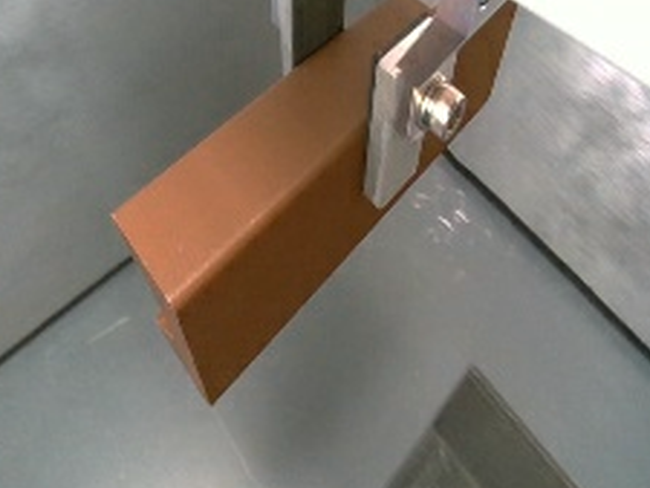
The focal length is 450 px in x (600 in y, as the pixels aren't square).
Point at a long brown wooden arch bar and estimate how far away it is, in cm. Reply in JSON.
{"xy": [238, 235], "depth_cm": 11.5}
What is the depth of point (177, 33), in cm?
33.4
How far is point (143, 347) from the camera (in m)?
0.31
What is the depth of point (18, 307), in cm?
29.6
